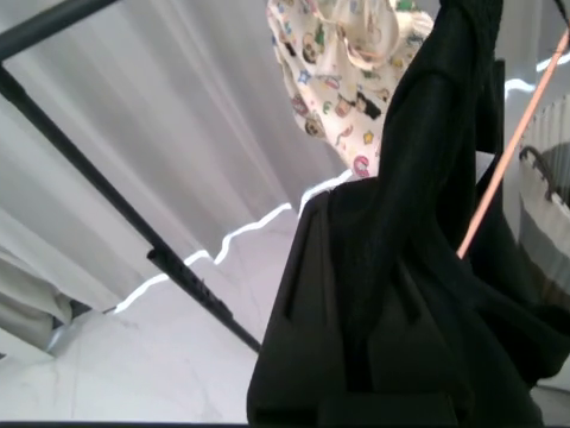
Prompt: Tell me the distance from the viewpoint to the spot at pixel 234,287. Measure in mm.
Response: 1553mm.

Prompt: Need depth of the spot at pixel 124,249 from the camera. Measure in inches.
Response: 62.7in.

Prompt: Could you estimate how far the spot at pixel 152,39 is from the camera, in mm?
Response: 1164mm.

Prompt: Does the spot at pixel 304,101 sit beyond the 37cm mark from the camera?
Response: Yes.

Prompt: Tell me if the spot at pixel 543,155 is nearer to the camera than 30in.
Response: No.

